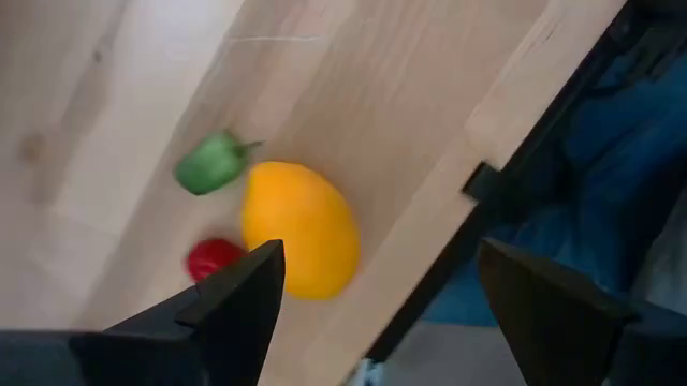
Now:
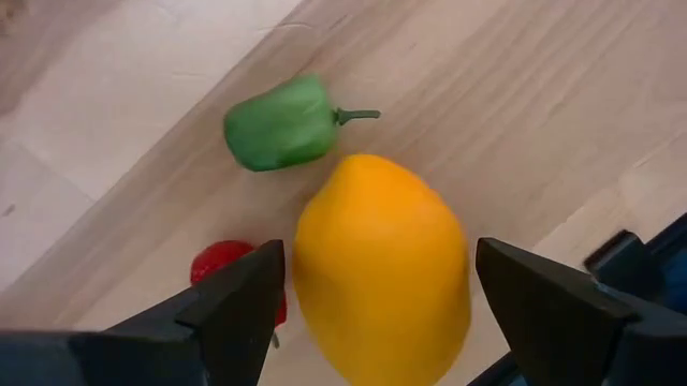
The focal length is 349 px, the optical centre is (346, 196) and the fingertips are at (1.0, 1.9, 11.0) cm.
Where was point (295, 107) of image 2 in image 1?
[208, 157]
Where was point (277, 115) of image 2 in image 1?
[200, 163]
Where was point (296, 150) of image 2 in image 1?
[218, 179]
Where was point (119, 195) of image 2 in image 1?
[131, 228]
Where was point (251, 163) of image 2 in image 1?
[198, 191]
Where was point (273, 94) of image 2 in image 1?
[195, 152]
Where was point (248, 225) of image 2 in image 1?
[214, 226]
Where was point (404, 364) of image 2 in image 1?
[308, 280]
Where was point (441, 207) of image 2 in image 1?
[321, 183]
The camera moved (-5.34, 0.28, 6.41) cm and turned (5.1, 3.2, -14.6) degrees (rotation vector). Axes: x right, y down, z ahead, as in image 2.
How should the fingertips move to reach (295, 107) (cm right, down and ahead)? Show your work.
Same point in image 1: (208, 157)
Lens distortion: small
Without the rotation = (208, 157) rotated by (-5.1, -3.2, 14.6) degrees = (197, 151)
Parallax in x = 197 - 295 = -98 px
Pixels from centre = 197 - 346 = -149 px
Depth = (focal length * move right - pixels from centre * move ahead) / parallax = (349 * (-5.34) - (-149) * 6.41) / (-98) = (-1863.66 - (-955.09)) / (-98) = -908.57 / (-98) = 9.3 cm
Right of the camera = (x - centre x) * depth / focal length = (295 - 346) * 9.3 / 349 = -1.4 cm
Down from the camera = (y - centre y) * depth / focal length = (107 - 196) * 9.3 / 349 = -2.4 cm
Offset = (right, down, depth) - fingertips = (-1.4, -2.4, 9.3) - (1.0, 1.9, 11.0) = (-2.4, -4.3, -1.7) cm
Between the fingers? no
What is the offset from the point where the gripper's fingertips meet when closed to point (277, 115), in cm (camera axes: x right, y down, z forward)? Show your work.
Same point in image 1: (200, 163)
Lens distortion: small
Without the rotation = (200, 163) rotated by (-5.1, -3.2, 14.6) degrees = (188, 155)
Parallax in x = 188 - 277 = -89 px
Pixels from centre = 188 - 346 = -158 px
Depth = (focal length * move right - pixels from centre * move ahead) / parallax = (349 * (-5.34) - (-158) * 6.41) / (-89) = (-1863.66 - (-1012.78)) / (-89) = -850.88 / (-89) = 9.6 cm
Right of the camera = (x - centre x) * depth / focal length = (277 - 346) * 9.6 / 349 = -1.9 cm
Down from the camera = (y - centre y) * depth / focal length = (115 - 196) * 9.6 / 349 = -2.2 cm
Offset = (right, down, depth) - fingertips = (-1.9, -2.2, 9.6) - (1.0, 1.9, 11.0) = (-2.9, -4.1, -1.4) cm
Between the fingers? no
